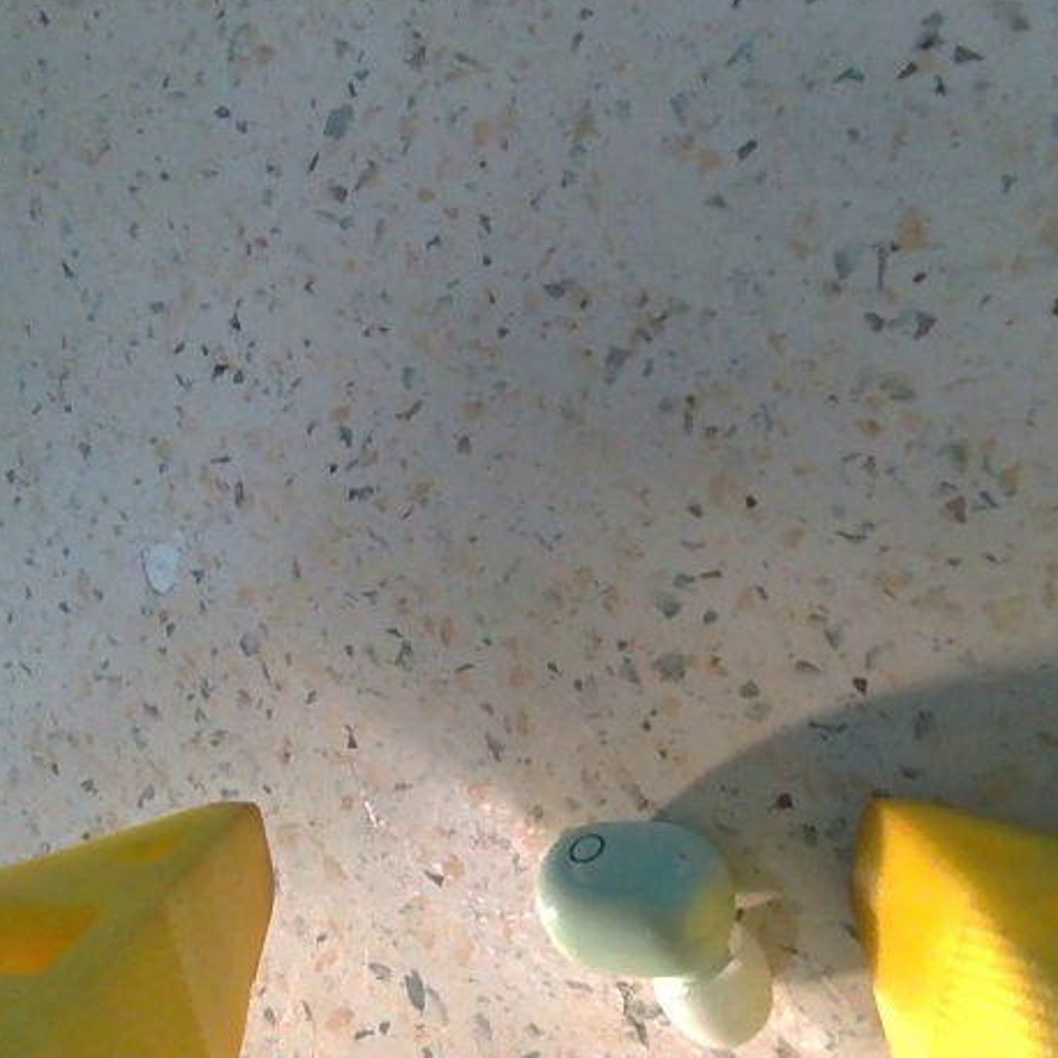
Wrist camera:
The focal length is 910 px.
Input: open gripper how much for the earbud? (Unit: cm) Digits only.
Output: 1.6
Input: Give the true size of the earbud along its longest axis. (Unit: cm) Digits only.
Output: 2.7
